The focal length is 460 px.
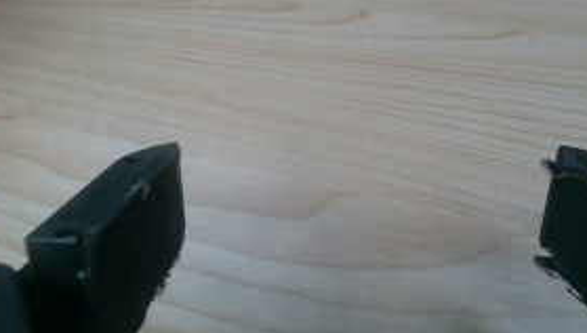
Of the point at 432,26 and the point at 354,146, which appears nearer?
the point at 354,146

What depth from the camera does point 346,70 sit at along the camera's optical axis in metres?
0.182

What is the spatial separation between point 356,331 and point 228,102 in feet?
0.323

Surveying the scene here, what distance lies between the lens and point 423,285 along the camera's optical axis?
126 mm

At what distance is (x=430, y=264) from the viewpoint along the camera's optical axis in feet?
0.425

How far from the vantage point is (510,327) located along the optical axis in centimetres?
11.7

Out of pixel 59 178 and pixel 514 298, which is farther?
pixel 59 178

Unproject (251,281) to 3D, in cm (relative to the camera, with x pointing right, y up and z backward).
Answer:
(-1.2, -3.3, -13.3)

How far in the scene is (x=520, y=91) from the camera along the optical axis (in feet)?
0.544

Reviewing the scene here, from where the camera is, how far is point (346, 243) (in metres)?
0.137

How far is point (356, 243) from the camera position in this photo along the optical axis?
0.447ft

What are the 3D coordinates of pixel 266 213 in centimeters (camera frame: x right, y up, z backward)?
(-0.8, -1.5, -14.6)

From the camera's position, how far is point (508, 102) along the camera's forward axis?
164 millimetres

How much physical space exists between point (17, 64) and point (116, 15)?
0.049 m

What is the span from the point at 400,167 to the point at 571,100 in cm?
7.1

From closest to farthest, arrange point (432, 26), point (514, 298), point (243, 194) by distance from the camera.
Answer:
point (514, 298) < point (243, 194) < point (432, 26)

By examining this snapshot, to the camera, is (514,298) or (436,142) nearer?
(514,298)

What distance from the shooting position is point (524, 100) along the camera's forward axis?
16.3 centimetres

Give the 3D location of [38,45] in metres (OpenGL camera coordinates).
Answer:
(-0.117, 0.056, -0.214)

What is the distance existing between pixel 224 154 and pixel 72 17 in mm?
125

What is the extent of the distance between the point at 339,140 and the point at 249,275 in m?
0.057

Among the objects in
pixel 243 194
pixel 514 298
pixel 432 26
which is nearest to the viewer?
pixel 514 298

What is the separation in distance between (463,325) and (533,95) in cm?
9.3
